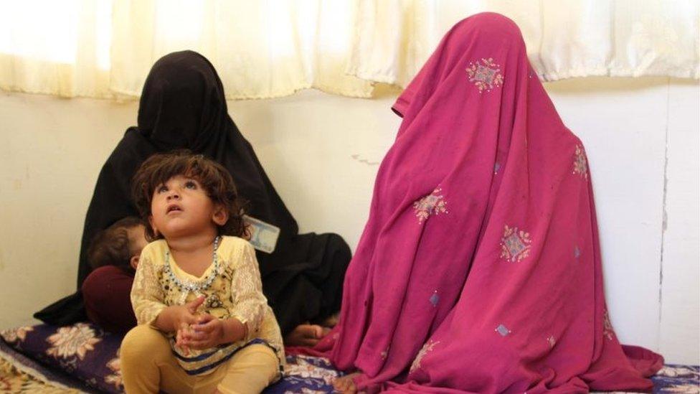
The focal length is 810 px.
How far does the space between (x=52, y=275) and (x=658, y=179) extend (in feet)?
6.39

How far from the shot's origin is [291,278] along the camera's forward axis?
2334mm

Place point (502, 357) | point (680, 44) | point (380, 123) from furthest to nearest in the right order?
point (380, 123) > point (680, 44) > point (502, 357)

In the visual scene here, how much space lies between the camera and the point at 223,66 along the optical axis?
2623 mm

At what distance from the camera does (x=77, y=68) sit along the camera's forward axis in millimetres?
2691

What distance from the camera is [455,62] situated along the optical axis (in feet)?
6.63

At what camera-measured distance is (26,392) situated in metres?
2.12

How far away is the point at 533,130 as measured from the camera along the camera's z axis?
202 cm

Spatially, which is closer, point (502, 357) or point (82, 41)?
point (502, 357)

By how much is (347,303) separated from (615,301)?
2.48 ft

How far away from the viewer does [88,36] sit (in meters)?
2.70

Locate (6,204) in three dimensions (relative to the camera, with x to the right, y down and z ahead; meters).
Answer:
(-1.11, 0.03, 2.62)

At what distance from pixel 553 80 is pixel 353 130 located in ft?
2.18

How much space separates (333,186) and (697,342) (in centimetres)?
117

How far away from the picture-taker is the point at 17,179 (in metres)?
2.65

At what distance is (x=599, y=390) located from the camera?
1807 mm

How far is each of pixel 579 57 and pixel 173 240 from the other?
115 centimetres

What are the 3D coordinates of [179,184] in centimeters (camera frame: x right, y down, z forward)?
(-38, -3, 180)

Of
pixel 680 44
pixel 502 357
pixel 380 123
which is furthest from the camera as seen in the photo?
pixel 380 123

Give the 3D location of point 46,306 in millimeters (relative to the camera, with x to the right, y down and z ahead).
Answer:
(-1026, 369, 2738)

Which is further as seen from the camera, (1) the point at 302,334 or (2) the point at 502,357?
(1) the point at 302,334

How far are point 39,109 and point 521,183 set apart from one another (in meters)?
1.66

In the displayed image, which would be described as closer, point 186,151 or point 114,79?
point 186,151
